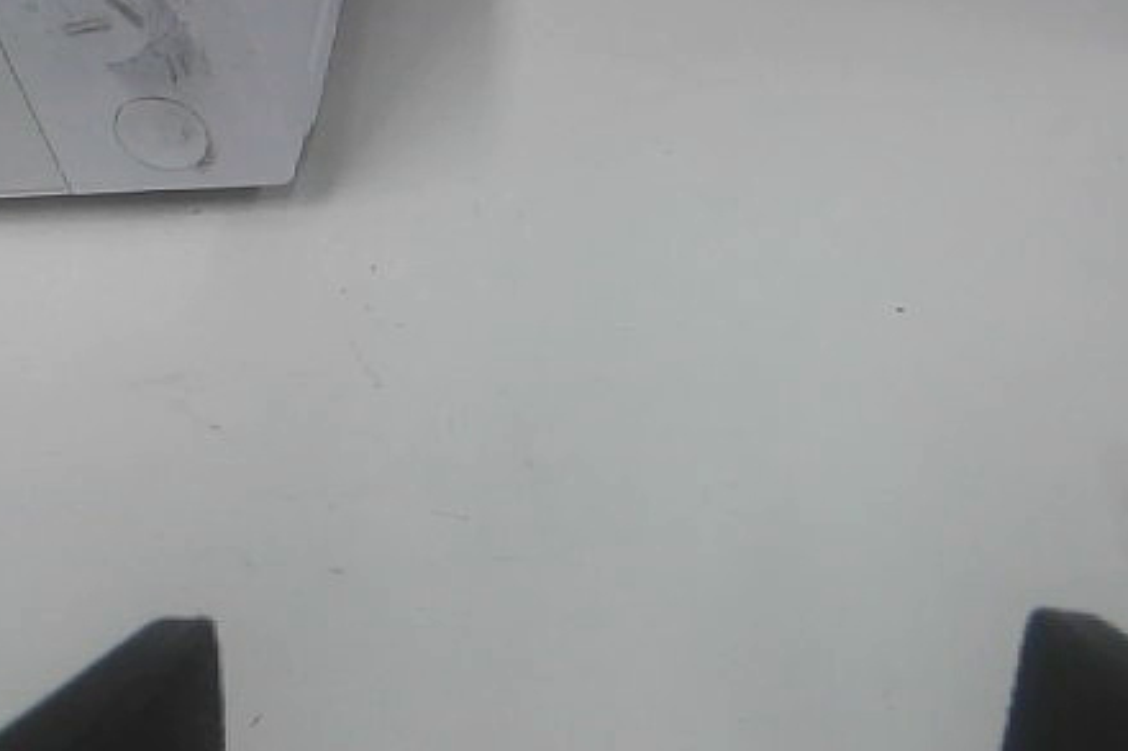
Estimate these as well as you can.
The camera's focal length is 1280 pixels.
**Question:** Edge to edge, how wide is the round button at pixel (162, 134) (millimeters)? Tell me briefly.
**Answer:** Somewhere near 36mm.

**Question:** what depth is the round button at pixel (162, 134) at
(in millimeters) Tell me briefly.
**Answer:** Its depth is about 505mm.

